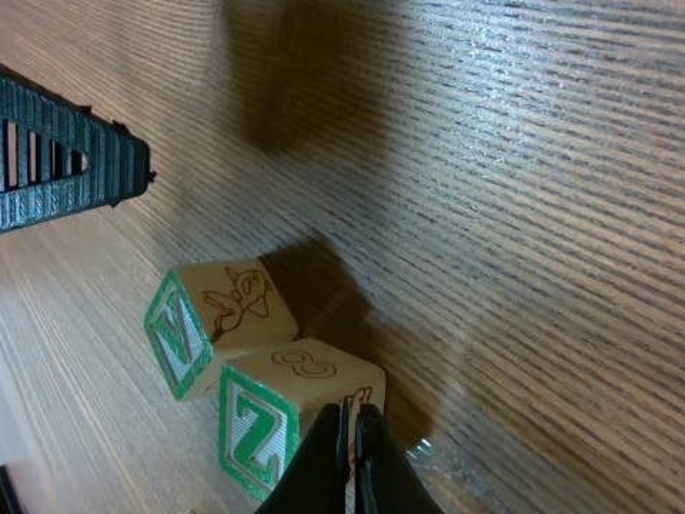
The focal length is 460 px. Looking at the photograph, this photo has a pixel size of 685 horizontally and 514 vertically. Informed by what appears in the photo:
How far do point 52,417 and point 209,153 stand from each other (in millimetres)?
260

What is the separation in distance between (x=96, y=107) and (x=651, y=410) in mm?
246

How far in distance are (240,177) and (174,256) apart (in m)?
0.05

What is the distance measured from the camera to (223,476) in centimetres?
17.5

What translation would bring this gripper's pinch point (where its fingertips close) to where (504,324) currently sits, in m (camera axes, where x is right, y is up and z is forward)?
(0.033, 0.020, 0.002)

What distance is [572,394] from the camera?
0.09 meters

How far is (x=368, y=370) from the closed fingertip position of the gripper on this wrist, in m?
0.02

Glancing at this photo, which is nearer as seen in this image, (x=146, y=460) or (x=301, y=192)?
(x=301, y=192)

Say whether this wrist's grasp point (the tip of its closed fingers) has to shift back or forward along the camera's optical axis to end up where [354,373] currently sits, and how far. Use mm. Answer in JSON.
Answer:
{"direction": "forward", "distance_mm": 19}

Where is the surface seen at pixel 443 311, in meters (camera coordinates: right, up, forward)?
(0.023, -0.013, 0.106)

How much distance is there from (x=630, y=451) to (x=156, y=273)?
17.6cm

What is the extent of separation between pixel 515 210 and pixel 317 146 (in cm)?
5.9

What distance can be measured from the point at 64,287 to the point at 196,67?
0.18 meters

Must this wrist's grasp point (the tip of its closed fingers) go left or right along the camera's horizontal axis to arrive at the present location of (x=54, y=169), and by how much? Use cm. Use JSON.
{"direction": "left", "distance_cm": 7.6}

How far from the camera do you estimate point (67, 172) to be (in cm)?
12.1

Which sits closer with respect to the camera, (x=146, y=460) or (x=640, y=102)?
(x=640, y=102)

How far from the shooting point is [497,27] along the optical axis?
0.09 m

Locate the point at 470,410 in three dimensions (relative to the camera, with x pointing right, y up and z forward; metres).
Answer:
(0.029, -0.035, 0.104)

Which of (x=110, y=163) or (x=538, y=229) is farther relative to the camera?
(x=110, y=163)

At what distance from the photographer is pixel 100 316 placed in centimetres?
24.2

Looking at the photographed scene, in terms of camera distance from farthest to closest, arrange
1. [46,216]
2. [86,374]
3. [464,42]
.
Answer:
[86,374]
[46,216]
[464,42]

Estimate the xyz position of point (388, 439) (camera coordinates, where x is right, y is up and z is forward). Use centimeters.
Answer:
(0.8, -3.0, 7.5)

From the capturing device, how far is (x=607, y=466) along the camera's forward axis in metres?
0.09

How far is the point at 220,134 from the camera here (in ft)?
0.52

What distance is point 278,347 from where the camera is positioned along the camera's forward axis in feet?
0.41

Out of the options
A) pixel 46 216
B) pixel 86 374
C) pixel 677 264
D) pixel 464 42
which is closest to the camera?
pixel 677 264

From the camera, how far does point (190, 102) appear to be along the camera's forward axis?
169 millimetres
